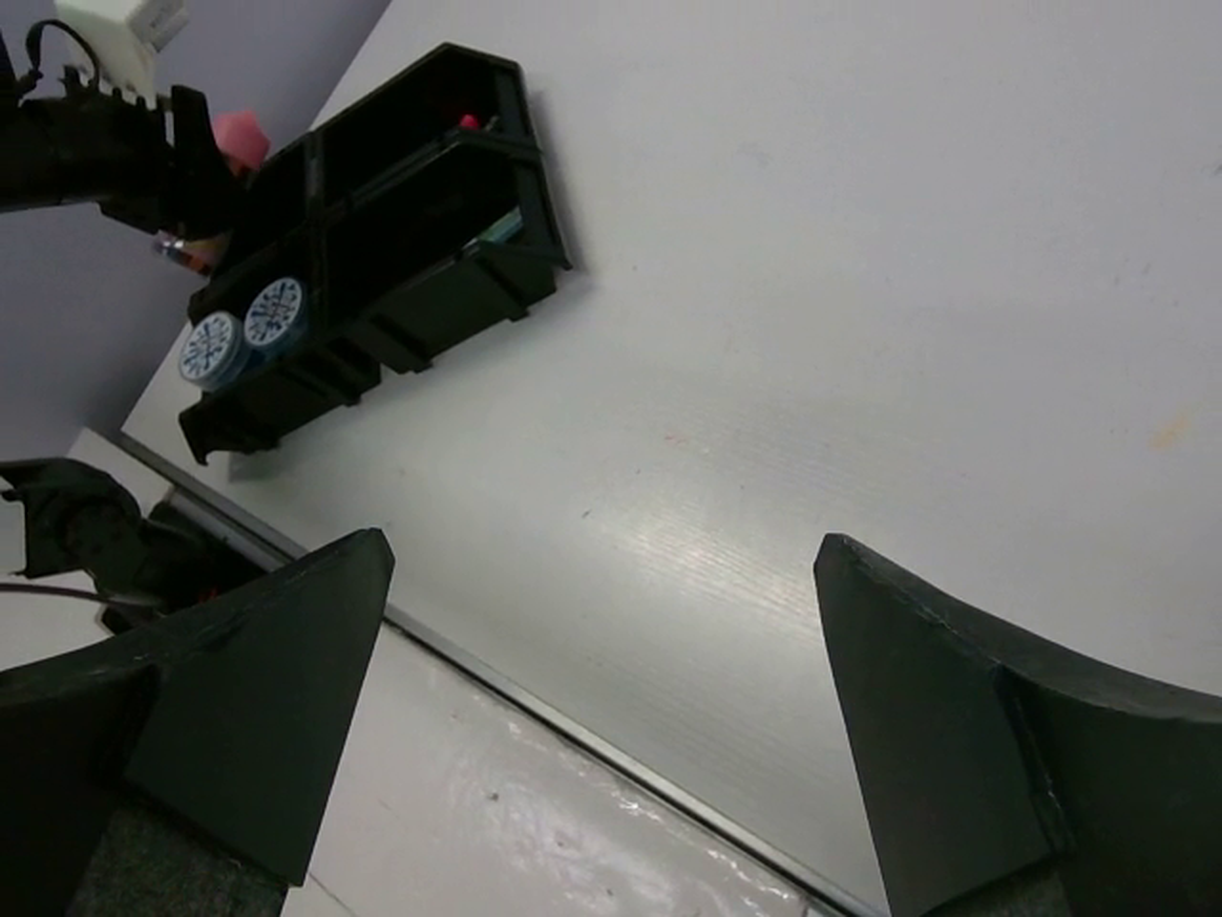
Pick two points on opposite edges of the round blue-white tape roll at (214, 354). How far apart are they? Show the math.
Actual size ≈ 6.1 cm
Opposite edges: (199, 386), (234, 316)
Size in pixels = √((234 − 199)² + (386 − 316)²) = 78 px
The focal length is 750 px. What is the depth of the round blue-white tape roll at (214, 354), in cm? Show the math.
Depth = focal length × actual size / size in pixels = 750 × 6.1 / 78 = 58.7 cm
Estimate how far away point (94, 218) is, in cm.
71.5
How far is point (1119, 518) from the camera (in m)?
0.335
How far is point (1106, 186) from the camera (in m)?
0.396
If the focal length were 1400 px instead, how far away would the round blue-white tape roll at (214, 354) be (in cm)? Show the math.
Depth = focal length × actual size / size in pixels = 1400 × 6.1 / 78 = 109.5 cm
